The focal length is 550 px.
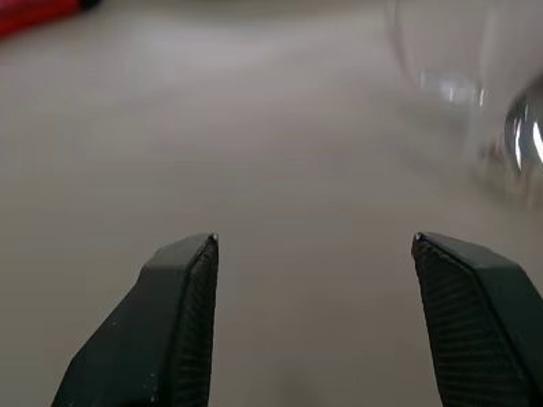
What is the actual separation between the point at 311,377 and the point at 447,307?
3.7 centimetres

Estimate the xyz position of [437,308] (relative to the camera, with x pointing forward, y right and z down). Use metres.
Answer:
(0.093, 0.029, 0.018)

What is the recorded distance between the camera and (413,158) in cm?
20.6

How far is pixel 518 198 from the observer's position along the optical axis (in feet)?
0.60

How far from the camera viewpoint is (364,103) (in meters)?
0.25

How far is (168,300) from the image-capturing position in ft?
0.24

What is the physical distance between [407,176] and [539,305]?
130 mm

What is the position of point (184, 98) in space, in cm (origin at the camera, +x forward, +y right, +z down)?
(26.4, -4.1, -5.0)

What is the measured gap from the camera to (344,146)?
218 millimetres

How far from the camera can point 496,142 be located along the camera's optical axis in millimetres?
210

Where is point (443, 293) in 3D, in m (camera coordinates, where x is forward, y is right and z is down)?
(0.090, 0.029, 0.015)

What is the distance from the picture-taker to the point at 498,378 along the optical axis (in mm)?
67

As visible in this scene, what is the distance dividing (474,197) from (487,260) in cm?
11.1

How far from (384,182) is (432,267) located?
0.10 metres

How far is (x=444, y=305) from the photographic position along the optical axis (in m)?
0.09

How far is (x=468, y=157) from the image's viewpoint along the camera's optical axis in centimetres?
20.4
